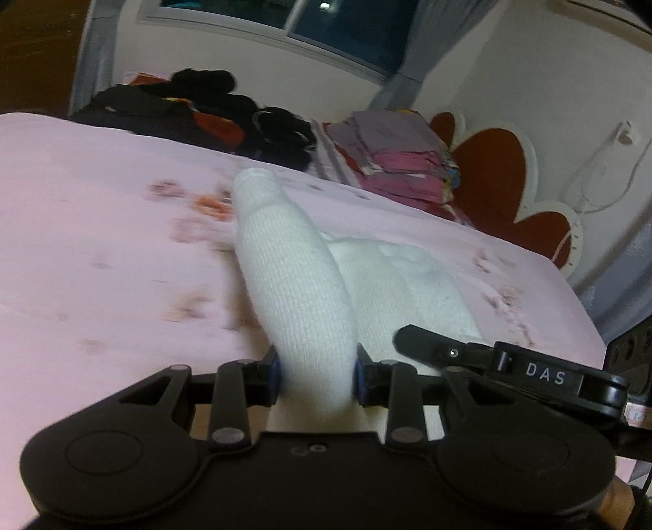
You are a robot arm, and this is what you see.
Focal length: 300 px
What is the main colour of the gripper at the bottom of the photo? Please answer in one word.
Black
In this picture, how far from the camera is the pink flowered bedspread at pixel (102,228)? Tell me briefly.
260mm.
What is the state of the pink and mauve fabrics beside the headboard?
They are folded and stacked in a pile.
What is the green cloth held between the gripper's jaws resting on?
The cloth held between the jaws is white, not green, and it rests on the bed.
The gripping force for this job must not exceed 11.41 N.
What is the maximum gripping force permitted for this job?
11.41 N
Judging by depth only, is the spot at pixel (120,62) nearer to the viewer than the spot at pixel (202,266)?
no
